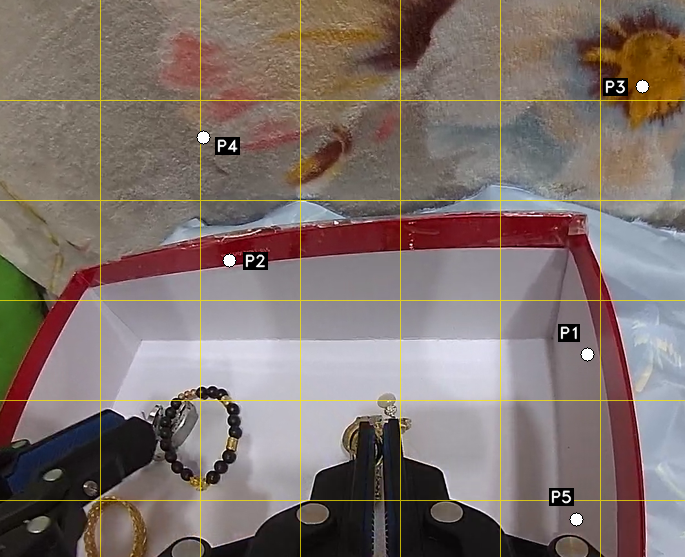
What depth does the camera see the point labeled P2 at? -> 0.213 m
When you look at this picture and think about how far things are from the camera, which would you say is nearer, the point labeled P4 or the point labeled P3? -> The point labeled P3
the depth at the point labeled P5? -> 0.116 m
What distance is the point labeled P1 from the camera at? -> 0.132 m
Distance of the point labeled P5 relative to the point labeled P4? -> 0.287 m
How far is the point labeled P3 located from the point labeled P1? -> 0.146 m
